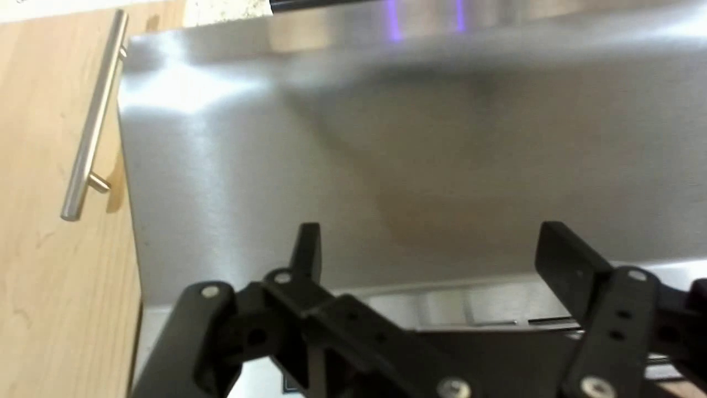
[request] Determine the distance from the spot at pixel (x=413, y=116) to the spot at pixel (x=342, y=80). I need it in cm. Reply in plain English.
[reply] The real-world distance between the spot at pixel (x=413, y=116) and the spot at pixel (x=342, y=80) is approximately 3.4 cm.
[request] What's the distance from my viewpoint to the spot at pixel (x=221, y=170) in cm? Reply in plain English.
[reply] The distance from the camera to the spot at pixel (x=221, y=170) is 19.4 cm.
[request] In this photo, does the spot at pixel (x=302, y=85) lie less than 10 cm from the point the shot was taken from?
[reply] Nope
[request] Looking at this photo, what's the depth of the spot at pixel (x=349, y=97) in cm? Reply in plain English.
[reply] The depth of the spot at pixel (x=349, y=97) is 17.0 cm.
[request] Where along the depth axis is the spot at pixel (x=342, y=80), counting from the camera in cm? Reply in plain English.
[reply] The estimated depth of the spot at pixel (x=342, y=80) from the camera is 16.7 cm.
[request] Please identify which of the spot at pixel (x=320, y=369) and the spot at pixel (x=404, y=57) is nearest the camera. Reply in plain English.
[reply] The spot at pixel (x=320, y=369) and the spot at pixel (x=404, y=57) differ in depth, and the closer of them is the spot at pixel (x=320, y=369).
[request] What's the range from the camera to the spot at pixel (x=413, y=116) in cm? Reply in plain English.
[reply] Measured from the camera, the spot at pixel (x=413, y=116) is 17.6 cm away.
